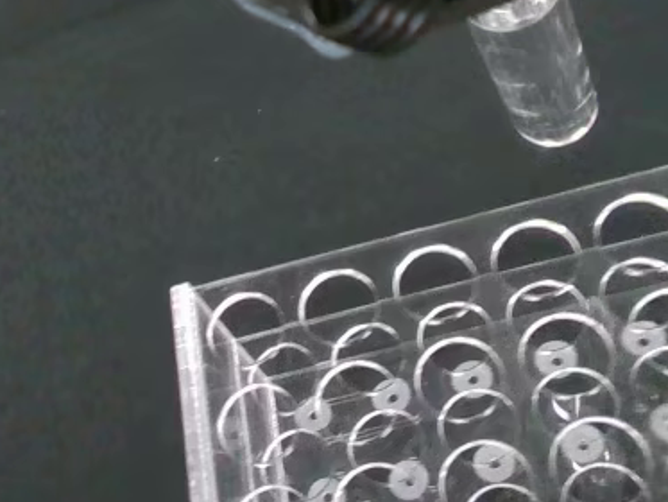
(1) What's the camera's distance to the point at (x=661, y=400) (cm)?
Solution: About 30.2 centimeters
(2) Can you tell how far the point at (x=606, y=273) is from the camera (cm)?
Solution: About 32.0 centimeters
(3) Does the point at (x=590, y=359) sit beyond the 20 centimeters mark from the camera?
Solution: Yes
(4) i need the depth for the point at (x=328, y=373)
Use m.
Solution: About 0.324 meters
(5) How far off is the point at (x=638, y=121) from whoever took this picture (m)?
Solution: About 0.342 meters
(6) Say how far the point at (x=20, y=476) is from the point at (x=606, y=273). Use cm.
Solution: About 18.6 centimeters
